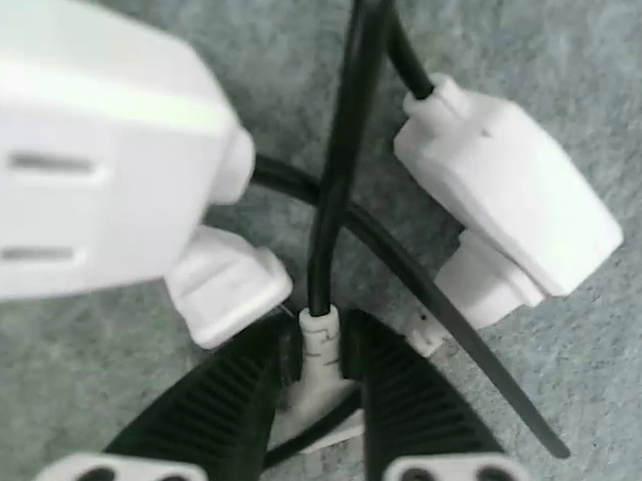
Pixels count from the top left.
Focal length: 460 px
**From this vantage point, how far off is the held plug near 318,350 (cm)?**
Depth: 11.0 centimeters.

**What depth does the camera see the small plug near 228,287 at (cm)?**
It's 8.9 centimeters away.

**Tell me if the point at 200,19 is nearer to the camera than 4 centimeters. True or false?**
false

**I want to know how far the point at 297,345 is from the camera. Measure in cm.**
Roughly 11.1 centimeters.

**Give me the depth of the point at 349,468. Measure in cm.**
The depth is 15.7 centimeters.

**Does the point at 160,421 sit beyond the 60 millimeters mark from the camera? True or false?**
true

